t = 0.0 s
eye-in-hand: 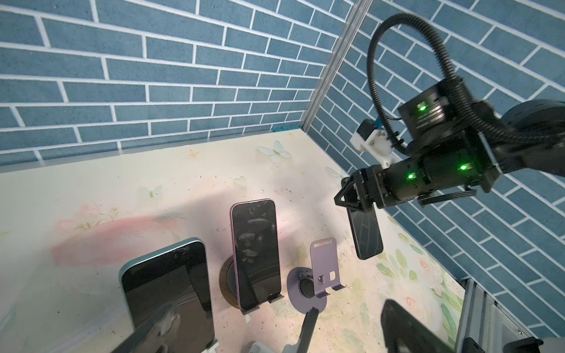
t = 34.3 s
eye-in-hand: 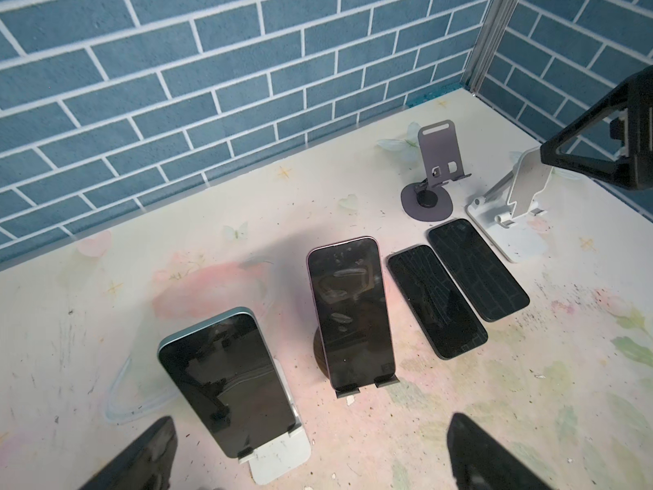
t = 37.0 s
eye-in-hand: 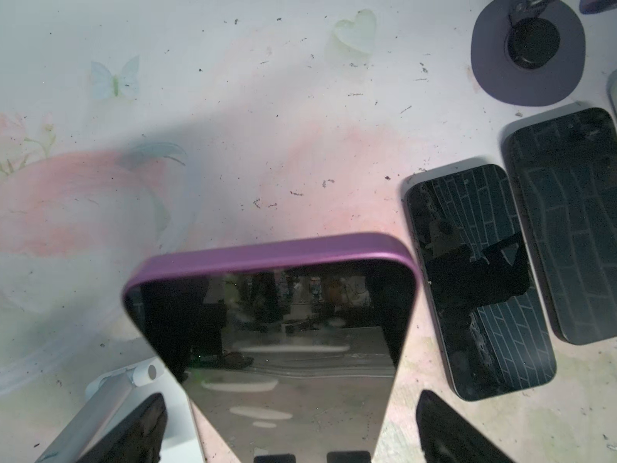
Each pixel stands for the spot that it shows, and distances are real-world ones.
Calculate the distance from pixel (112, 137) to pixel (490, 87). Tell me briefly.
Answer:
roughly 28.5 cm
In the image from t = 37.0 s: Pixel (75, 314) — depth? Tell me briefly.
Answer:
Maybe 17.8 cm.
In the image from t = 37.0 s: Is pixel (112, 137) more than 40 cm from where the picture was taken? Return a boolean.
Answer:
False
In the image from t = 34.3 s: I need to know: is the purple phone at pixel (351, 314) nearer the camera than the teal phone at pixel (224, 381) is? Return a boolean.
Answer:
False
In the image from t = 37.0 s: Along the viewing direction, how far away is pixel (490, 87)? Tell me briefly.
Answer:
Somewhere near 20.7 cm.
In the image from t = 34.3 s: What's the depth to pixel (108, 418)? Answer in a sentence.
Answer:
I'd say 29.3 cm.
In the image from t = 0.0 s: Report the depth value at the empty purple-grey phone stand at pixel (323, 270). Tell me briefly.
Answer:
33.5 cm or so.
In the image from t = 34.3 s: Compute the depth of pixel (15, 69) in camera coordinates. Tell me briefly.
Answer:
29.4 cm.
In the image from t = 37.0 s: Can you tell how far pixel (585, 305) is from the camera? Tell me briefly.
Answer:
18.9 cm.
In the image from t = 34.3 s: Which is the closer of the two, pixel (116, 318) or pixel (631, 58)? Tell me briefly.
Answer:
Going with pixel (116, 318).
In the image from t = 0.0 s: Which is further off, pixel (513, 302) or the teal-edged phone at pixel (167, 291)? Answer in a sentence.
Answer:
Pixel (513, 302) is farther.
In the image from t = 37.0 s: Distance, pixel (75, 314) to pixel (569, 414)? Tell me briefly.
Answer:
Best guess: 36.1 cm.
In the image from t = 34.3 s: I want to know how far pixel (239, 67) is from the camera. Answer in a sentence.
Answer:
The camera is 40.7 cm from pixel (239, 67).
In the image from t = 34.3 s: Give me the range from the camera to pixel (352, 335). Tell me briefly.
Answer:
About 26.9 cm from the camera.
